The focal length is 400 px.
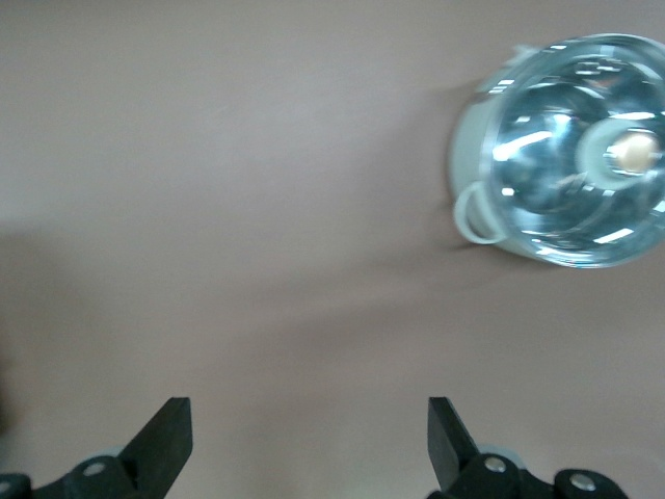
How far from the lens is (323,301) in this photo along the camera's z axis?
579 millimetres

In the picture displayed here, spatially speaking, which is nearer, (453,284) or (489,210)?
(489,210)

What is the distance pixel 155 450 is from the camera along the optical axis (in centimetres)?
12.1

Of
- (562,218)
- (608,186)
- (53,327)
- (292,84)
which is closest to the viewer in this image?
(608,186)

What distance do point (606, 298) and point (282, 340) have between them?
48.0cm

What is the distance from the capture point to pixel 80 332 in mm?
579

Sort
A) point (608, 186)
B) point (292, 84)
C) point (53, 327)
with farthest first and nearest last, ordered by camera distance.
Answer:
1. point (53, 327)
2. point (292, 84)
3. point (608, 186)

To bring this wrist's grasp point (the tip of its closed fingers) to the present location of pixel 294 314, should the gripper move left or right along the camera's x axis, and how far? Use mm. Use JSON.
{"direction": "left", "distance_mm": 49}

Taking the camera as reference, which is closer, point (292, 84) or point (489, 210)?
point (489, 210)

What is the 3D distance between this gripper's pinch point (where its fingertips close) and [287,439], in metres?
0.505

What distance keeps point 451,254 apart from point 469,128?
0.176 meters

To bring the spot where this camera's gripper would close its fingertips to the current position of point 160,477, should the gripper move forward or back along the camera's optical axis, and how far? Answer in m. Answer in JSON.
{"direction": "back", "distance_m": 0.038}

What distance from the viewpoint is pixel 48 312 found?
57.3 cm

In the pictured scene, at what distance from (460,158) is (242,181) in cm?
28.6

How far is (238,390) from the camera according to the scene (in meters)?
0.599

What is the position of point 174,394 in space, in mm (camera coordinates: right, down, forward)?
(-241, 210, 598)

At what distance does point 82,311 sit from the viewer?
0.574 metres

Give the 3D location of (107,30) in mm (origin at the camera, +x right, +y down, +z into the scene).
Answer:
(-293, -286, 512)

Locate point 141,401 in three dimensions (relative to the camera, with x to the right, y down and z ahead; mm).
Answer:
(-291, 221, 599)

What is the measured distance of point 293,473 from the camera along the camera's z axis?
24.57 inches

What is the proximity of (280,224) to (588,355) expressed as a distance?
50.0 centimetres

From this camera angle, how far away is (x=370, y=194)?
1.820 feet

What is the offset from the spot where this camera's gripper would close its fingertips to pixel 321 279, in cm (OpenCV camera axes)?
(-1.0, -2.7, 40.9)

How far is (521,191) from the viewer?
45.2cm

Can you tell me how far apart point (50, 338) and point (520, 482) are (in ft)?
2.194

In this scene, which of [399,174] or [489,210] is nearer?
[489,210]

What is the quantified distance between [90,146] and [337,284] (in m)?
0.382
